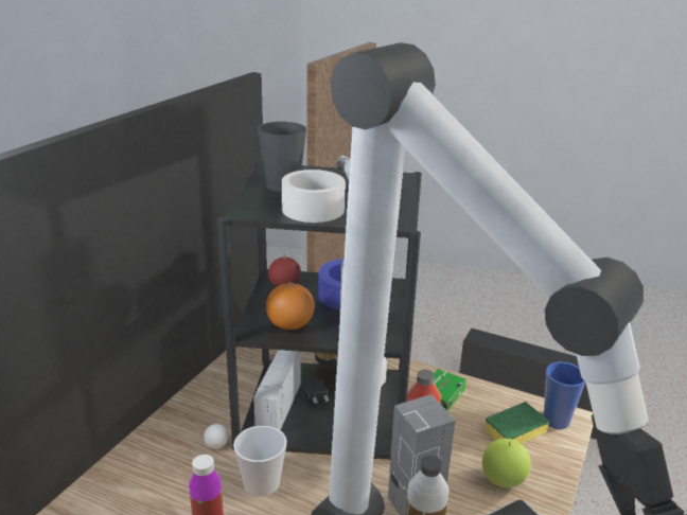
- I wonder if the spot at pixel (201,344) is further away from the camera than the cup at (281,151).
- yes
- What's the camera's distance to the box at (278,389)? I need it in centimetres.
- about 125.1 centimetres
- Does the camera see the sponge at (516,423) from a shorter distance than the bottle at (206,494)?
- no
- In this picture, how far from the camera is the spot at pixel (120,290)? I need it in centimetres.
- about 117.3 centimetres
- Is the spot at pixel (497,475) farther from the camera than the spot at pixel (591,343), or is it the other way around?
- the spot at pixel (497,475)
